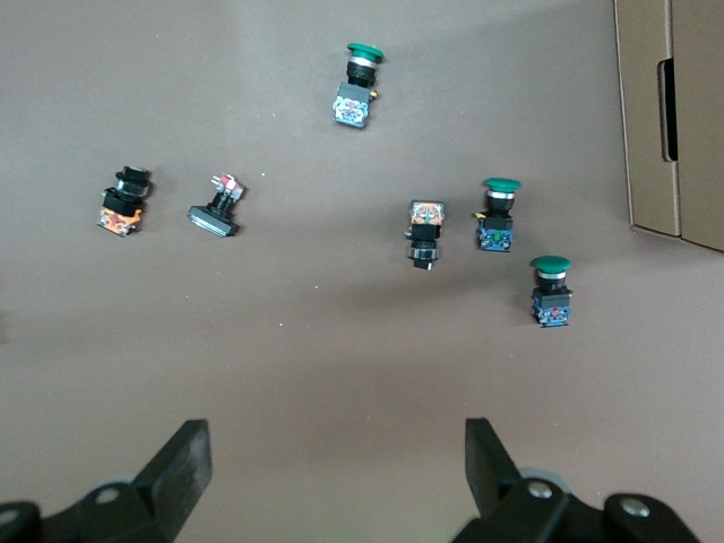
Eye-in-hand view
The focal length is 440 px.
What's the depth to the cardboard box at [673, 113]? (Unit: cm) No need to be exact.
Maybe 39 centimeters.

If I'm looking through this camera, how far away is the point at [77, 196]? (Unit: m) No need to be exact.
It's about 0.52 meters away.

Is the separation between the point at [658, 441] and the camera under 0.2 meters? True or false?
False.

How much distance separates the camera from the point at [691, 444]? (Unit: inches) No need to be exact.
22 inches, roughly.

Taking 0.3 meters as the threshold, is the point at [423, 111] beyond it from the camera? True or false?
True.

